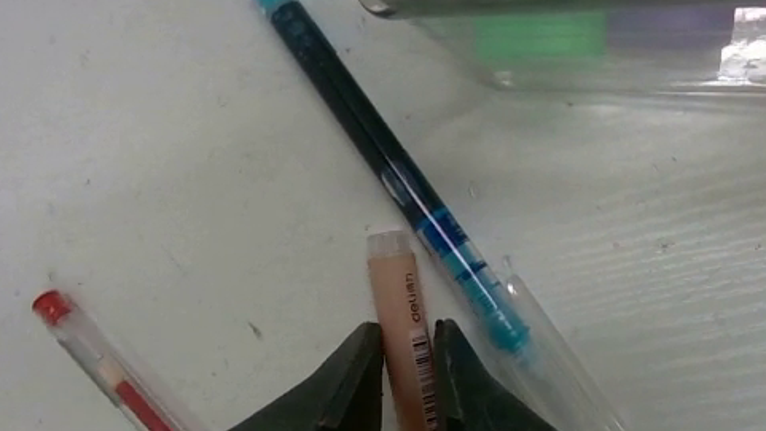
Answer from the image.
<question>With respect to the blue pen at column 521, row 345, is the tan pen at column 390, row 258 on the right or the left as seen in the photo?</question>
<answer>left</answer>
<question>Is the blue pen at column 521, row 345 down or up from the tan pen at column 390, row 258, going by the image?</question>
<answer>down</answer>
